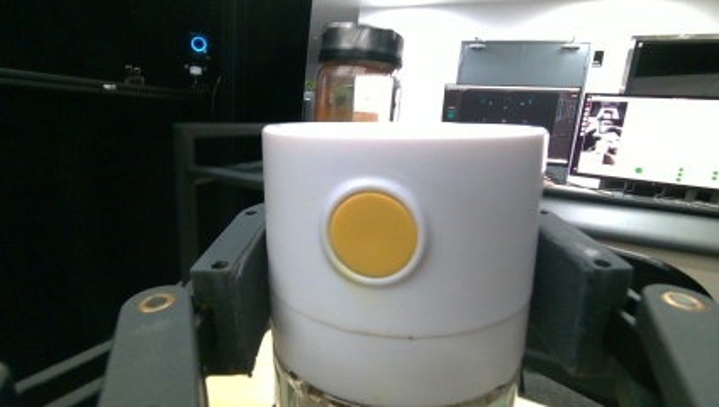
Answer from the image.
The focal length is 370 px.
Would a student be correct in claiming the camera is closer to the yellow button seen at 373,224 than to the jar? yes
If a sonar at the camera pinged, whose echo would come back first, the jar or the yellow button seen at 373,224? the yellow button
